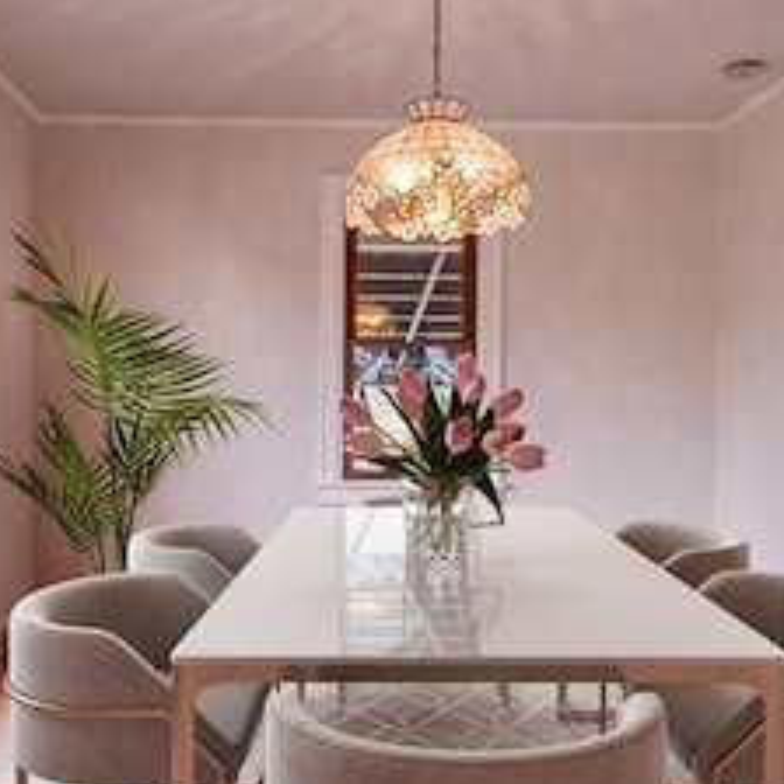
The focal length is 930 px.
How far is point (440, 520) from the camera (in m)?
2.25
